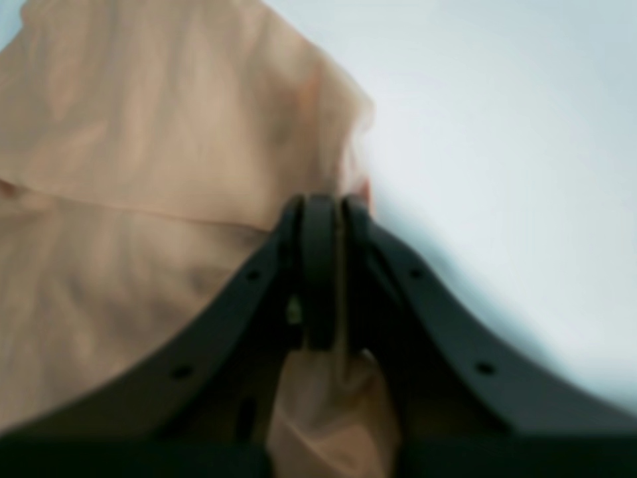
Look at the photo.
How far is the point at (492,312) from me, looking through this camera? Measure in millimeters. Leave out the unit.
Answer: 101
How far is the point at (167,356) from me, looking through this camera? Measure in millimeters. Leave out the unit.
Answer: 62
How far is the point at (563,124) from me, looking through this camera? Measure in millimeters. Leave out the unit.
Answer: 100
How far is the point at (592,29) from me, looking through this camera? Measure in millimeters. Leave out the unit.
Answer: 101
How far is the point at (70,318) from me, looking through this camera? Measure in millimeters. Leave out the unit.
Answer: 146
